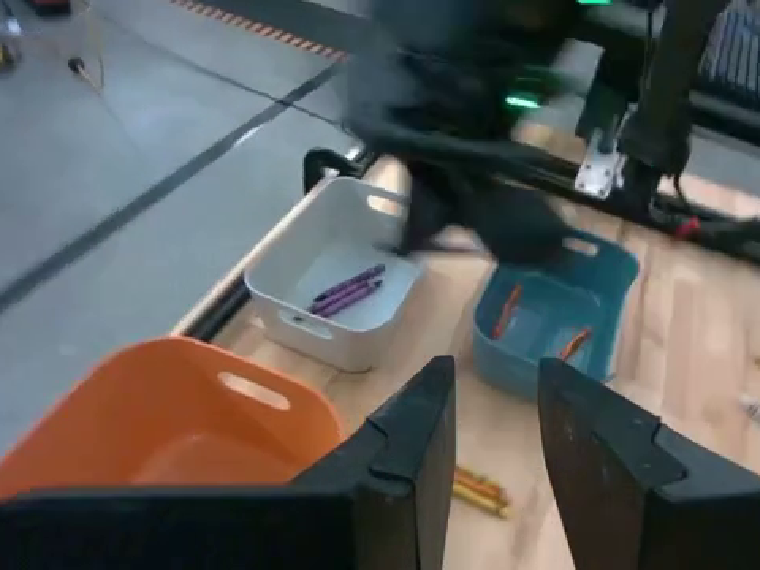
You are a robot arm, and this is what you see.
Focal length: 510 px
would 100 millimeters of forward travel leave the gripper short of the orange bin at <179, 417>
Yes

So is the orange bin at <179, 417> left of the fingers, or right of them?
Left

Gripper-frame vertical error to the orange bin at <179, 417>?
Down: 186 millimeters

